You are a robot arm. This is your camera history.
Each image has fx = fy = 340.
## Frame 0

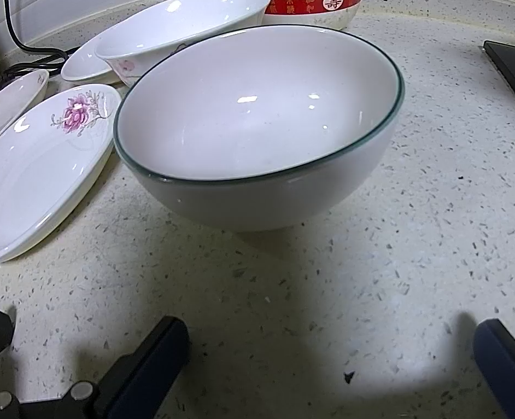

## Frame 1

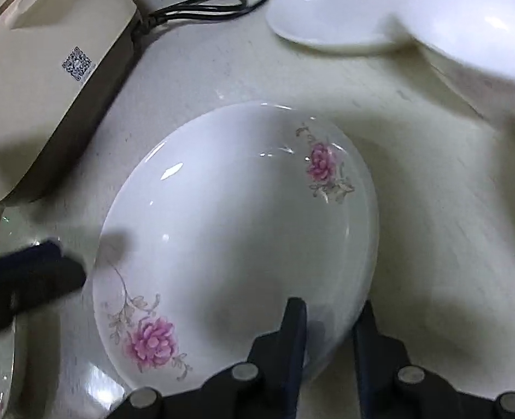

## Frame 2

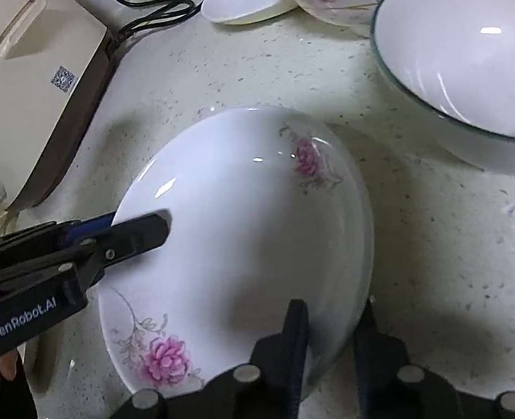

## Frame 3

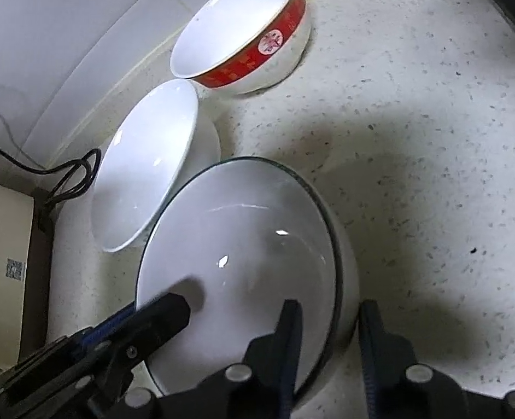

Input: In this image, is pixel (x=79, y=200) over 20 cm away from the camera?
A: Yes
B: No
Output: A
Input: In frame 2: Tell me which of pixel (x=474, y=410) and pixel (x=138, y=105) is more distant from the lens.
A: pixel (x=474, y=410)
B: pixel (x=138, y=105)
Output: B
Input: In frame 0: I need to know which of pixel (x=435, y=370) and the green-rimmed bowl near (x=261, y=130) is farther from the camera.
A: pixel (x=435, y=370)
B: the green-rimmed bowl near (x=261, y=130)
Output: B
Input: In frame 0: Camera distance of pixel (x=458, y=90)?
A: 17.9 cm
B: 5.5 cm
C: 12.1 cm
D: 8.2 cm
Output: A
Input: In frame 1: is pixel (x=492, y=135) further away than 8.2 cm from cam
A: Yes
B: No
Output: A
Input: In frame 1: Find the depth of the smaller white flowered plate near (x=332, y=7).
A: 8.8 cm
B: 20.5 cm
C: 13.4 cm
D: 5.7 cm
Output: B
